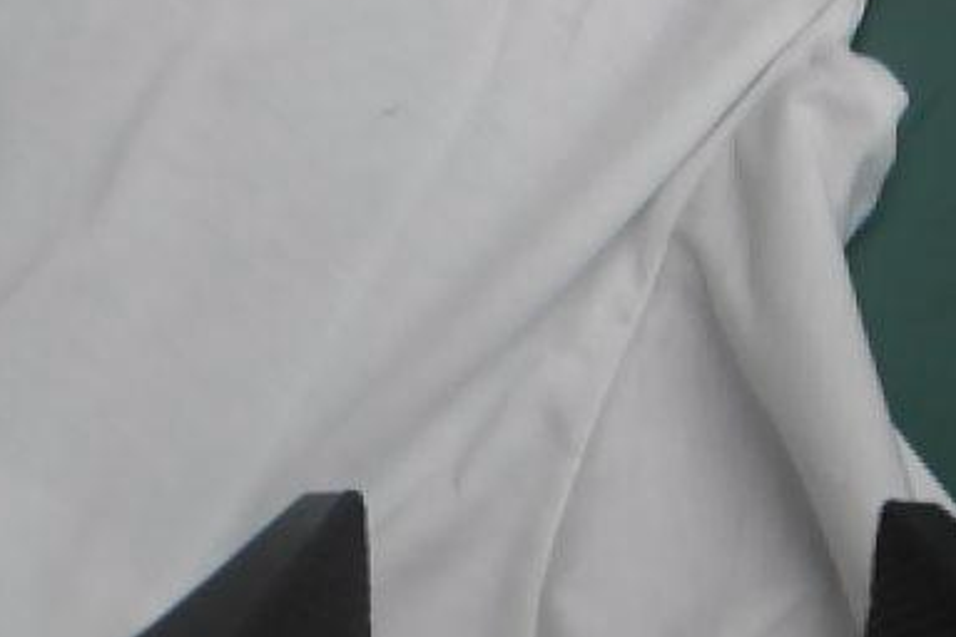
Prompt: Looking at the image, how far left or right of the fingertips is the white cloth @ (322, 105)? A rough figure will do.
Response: 7 cm left

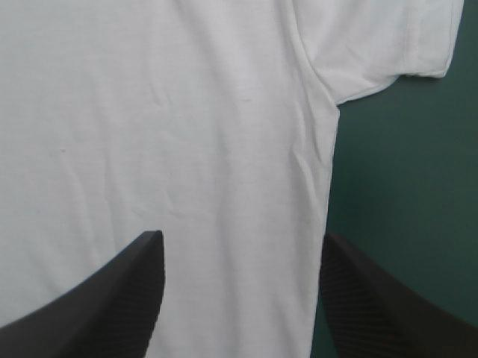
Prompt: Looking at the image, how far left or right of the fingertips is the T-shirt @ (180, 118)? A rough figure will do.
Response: 4 cm left

